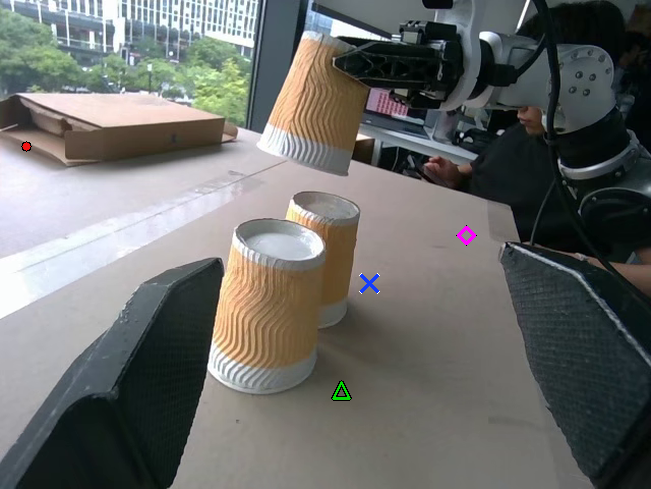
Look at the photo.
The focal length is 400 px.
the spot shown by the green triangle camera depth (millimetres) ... 252
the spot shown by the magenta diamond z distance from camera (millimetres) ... 547
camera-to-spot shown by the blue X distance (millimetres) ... 378
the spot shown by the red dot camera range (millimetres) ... 498
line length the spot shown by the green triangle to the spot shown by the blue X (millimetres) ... 141
